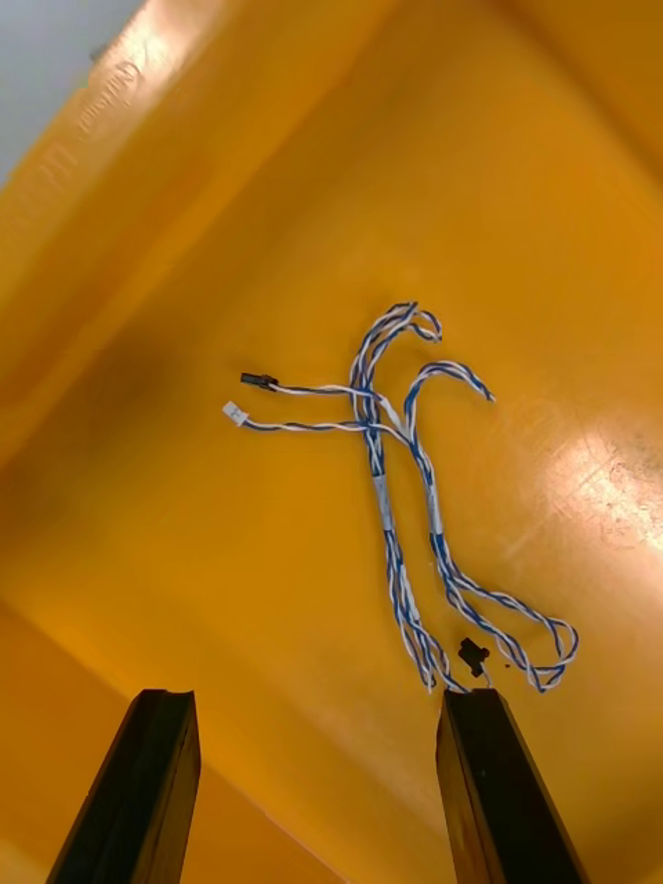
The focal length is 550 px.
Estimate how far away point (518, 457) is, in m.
0.19
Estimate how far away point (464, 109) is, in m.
0.17
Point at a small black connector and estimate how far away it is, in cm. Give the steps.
Position in the image: (468, 652)
Edge pixels: (459, 650), (482, 664)
Apparent span = sqrt((482 - 459)**2 + (664 - 650)**2) = 27 px
Actual span ~ 1.0 cm
Distance = focal length * actual span / apparent span = 550 * 1.0 / 27 = 20.4 cm
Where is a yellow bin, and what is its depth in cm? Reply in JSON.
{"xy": [200, 198], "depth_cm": 16.8}
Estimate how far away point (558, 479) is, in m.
0.19
